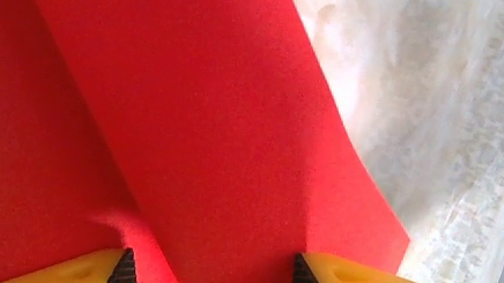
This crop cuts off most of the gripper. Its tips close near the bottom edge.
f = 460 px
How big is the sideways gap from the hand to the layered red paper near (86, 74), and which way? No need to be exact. left 21 mm
